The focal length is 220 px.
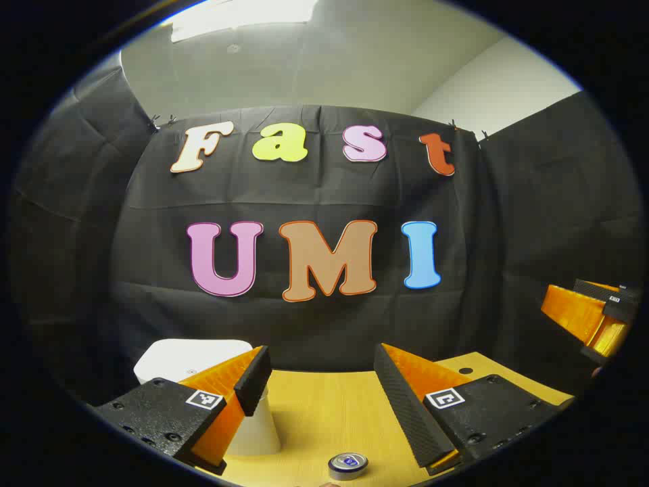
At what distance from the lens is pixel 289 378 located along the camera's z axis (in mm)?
567

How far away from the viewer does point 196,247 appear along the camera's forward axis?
67.9cm

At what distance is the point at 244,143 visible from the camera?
2.502ft

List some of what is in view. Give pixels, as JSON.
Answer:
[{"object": "pop can", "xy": [347, 465]}, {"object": "white garbage bin", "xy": [189, 358]}]

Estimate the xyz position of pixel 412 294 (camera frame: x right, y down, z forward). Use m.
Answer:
(0.312, 0.204, 0.692)

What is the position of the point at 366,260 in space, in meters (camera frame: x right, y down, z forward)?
(0.143, 0.066, 0.713)

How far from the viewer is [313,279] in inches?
27.43

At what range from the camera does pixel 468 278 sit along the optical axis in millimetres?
676

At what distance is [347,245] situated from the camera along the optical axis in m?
0.712

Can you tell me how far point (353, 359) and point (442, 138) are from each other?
1164 millimetres

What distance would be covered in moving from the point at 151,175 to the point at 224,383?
106.5cm

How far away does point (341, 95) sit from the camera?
64.32 inches

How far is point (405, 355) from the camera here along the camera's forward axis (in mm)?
118

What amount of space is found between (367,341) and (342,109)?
1.120 metres

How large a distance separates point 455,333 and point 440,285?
0.243 m

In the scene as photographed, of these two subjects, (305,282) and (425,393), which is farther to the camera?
(305,282)

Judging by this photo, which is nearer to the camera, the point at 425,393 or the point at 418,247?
the point at 425,393

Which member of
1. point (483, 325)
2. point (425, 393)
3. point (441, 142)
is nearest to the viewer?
point (425, 393)
